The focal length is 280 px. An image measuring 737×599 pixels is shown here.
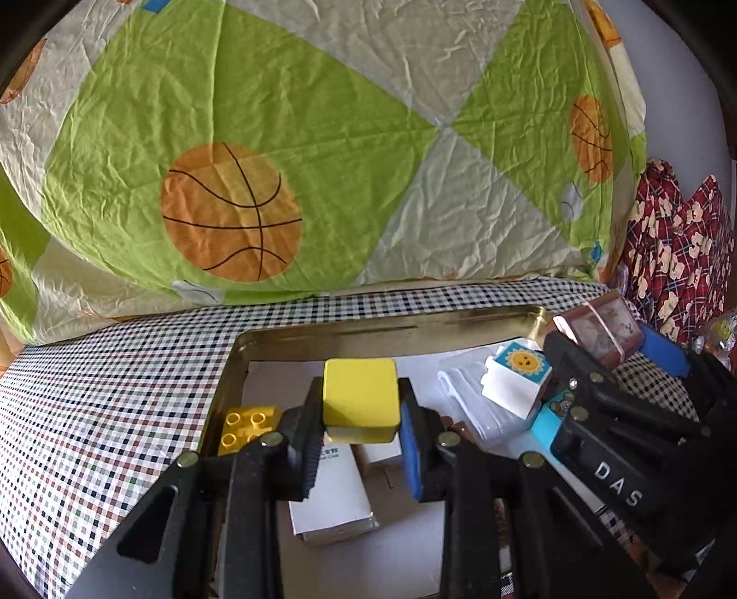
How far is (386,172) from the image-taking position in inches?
10.64

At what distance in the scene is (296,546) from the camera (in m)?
0.114

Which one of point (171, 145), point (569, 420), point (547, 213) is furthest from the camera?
point (547, 213)

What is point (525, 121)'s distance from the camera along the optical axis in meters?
0.258

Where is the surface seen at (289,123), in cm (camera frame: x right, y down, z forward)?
(-6.9, -18.7, 22.3)

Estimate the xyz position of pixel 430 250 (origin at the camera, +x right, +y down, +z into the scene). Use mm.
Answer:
(86, -79, 331)

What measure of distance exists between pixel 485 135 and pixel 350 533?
393 mm

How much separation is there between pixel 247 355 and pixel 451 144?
30.3 centimetres

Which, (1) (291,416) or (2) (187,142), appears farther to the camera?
(2) (187,142)

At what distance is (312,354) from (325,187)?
0.167 meters

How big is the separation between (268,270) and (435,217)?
0.656ft

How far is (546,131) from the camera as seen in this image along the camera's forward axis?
0.266 m

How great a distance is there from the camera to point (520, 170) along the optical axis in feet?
0.961

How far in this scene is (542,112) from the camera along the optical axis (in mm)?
251

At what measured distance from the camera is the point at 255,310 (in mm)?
344

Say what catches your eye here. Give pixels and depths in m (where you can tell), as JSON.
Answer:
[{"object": "basketball quilt", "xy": [258, 138], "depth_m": 0.224}, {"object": "checked cloth", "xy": [106, 382]}, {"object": "gold tin tray", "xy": [368, 329], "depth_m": 0.233}, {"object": "yellow block", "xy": [360, 392], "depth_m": 0.103}, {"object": "yellow studded brick", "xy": [246, 425], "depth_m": 0.145}, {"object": "white box", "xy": [331, 492], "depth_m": 0.123}]

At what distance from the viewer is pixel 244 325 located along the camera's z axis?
0.310 m

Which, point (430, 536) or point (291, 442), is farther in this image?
point (430, 536)
